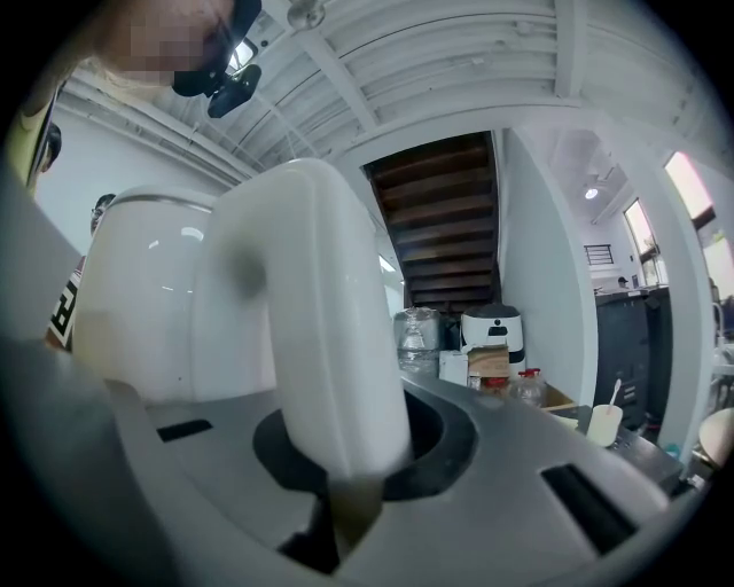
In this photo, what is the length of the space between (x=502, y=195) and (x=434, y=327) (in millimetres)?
1641

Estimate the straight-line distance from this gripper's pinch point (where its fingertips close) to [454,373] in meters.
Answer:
1.344

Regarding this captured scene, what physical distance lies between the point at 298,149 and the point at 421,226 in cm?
168.6

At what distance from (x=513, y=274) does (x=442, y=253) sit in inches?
35.64

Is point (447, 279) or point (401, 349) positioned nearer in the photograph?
point (401, 349)

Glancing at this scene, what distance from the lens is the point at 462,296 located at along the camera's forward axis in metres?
2.499

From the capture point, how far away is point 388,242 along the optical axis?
11.043 feet

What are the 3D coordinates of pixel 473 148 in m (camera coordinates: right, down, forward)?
(0.964, -1.317, 1.189)

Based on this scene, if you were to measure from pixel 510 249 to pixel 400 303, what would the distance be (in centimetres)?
402.2

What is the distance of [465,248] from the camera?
6.530 ft

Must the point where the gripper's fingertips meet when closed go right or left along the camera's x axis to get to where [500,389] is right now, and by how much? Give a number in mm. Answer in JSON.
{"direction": "right", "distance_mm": 945}

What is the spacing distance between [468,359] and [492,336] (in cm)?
36.4

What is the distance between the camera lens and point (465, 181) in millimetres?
1428

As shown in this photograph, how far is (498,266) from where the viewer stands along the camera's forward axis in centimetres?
211.3

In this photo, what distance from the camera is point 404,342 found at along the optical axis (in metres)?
1.757

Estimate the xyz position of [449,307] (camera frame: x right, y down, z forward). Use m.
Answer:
(1.262, 0.278, 2.584)

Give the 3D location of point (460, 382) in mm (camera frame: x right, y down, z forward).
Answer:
(680, 688, 1113)

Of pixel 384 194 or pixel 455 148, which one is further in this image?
pixel 384 194

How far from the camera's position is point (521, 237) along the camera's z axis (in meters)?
1.299

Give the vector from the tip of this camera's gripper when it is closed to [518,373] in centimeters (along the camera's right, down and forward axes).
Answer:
(108.7, 54.6, 83.7)

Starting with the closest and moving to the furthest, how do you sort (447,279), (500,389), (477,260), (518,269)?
1. (500,389)
2. (518,269)
3. (477,260)
4. (447,279)

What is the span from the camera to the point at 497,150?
1.130m

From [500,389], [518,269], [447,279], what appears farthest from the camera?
[447,279]

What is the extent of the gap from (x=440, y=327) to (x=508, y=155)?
1839mm

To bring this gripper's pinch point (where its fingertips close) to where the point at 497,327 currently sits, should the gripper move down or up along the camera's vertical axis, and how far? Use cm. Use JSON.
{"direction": "down", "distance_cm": 27.1}

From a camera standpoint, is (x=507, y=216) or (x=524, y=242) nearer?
(x=524, y=242)

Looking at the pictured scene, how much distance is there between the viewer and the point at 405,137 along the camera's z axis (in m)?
1.162
